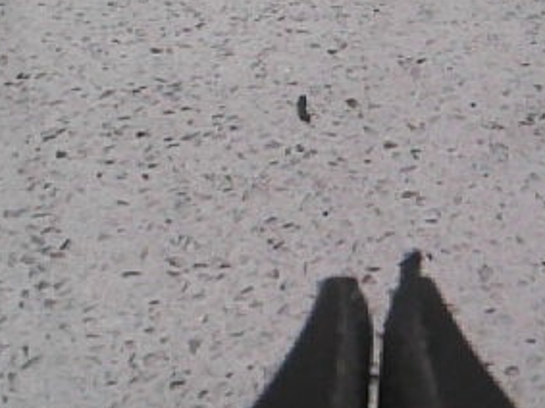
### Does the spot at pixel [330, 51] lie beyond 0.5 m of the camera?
No.

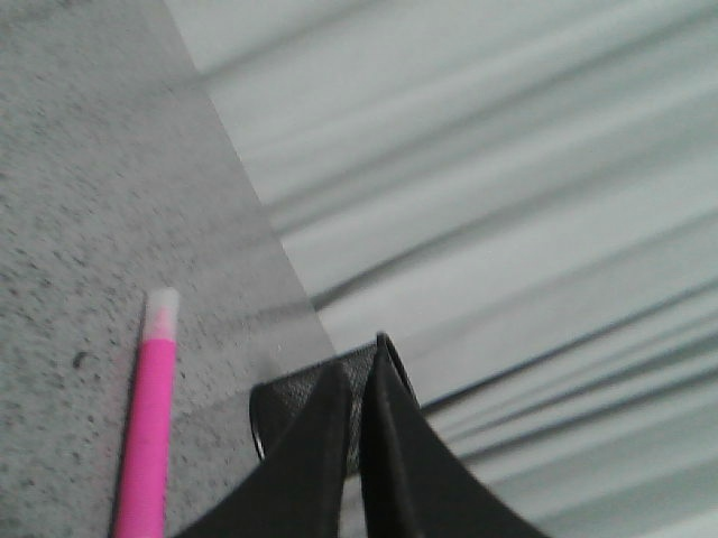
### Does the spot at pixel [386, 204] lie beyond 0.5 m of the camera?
Yes.

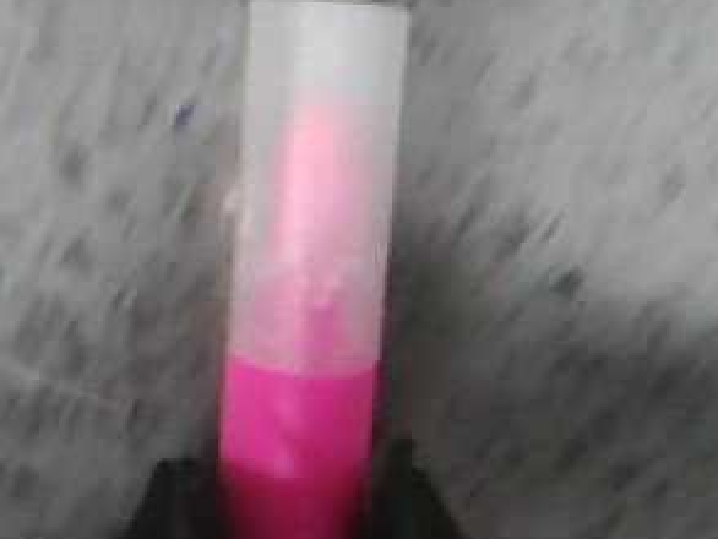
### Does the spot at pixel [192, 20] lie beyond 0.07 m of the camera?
Yes.

